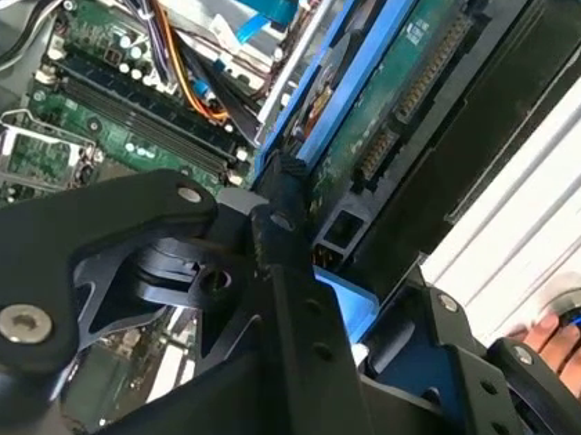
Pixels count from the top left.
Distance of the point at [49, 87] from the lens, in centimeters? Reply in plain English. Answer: About 39.3 cm from the camera.
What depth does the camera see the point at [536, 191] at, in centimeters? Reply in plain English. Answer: Approximately 43.4 cm.
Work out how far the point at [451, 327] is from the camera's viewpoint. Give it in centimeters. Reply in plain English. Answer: The camera is 11.9 cm from the point at [451, 327].
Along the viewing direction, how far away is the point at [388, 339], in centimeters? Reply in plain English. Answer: The camera is 12.8 cm from the point at [388, 339].
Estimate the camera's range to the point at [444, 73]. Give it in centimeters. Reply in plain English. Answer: Looks like 11.3 cm.
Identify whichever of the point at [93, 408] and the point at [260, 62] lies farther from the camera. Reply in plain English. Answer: The point at [93, 408] is deeper.
